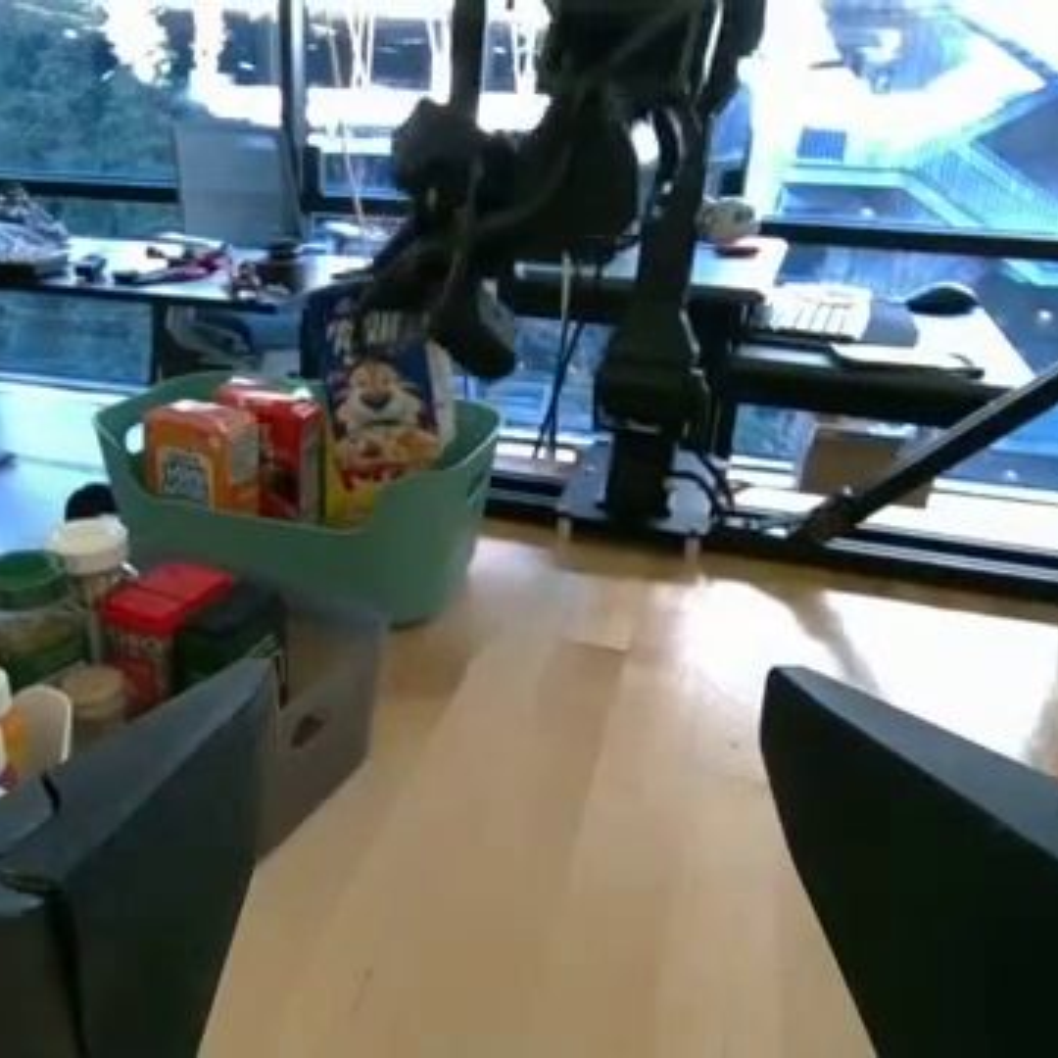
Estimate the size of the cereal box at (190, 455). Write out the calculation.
Actual size ≈ 7.9 cm
Endpoints: (149, 453), (260, 459)
Size in pixels = √((260 − 149)² + (459 − 453)²) = 111 px
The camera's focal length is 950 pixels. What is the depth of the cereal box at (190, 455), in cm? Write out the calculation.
Depth = focal length × actual size ÷ size in pixels = 950 × 7.9 ÷ 111 = 67.6 cm
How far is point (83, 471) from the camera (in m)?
3.26
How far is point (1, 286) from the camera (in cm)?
225.0
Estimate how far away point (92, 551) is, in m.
0.50
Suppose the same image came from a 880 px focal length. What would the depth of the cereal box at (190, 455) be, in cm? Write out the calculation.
Depth = focal length × actual size ÷ size in pixels = 880 × 7.9 ÷ 111 = 62.6 cm
